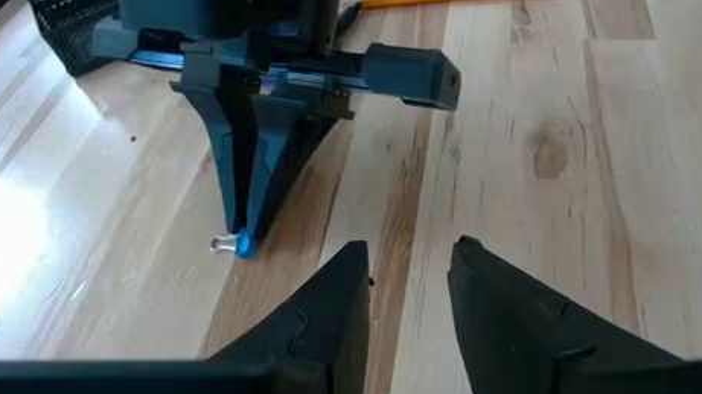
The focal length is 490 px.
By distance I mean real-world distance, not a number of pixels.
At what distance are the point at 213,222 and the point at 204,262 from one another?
0.023 m

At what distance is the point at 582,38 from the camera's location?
298 millimetres

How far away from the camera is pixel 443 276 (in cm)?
22.2

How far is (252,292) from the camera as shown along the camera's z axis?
23.4 cm

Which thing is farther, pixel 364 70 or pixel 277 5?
pixel 364 70

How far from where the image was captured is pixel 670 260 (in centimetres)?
20.7

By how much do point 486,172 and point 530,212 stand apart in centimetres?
3.1

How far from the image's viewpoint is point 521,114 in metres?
0.271

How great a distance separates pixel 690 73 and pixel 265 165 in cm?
24.1

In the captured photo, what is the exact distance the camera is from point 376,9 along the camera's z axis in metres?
0.352

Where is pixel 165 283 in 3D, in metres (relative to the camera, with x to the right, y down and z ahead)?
(-0.090, 0.042, 0.245)

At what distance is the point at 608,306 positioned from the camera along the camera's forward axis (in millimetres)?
201

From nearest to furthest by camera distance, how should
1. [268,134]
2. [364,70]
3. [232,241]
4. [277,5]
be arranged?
[277,5] < [364,70] < [268,134] < [232,241]

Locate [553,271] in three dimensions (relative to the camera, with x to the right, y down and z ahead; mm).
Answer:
(89, 33, 214)

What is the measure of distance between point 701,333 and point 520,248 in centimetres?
7.6

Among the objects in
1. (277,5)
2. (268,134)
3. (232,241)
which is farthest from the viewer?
(232,241)

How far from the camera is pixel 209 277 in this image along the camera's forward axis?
0.243 m

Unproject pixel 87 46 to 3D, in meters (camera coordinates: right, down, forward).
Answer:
(-0.189, -0.108, 0.356)

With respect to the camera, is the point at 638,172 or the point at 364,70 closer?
the point at 364,70

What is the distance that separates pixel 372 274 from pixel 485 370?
145mm

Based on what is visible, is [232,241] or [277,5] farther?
[232,241]

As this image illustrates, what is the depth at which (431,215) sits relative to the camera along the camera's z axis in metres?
0.242
